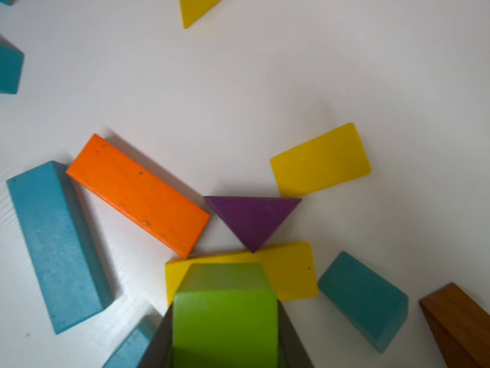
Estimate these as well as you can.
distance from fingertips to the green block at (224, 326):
2.2 cm
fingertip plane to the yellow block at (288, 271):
5.1 cm
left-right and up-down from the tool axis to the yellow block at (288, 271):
right 4.1 cm, down 3.2 cm
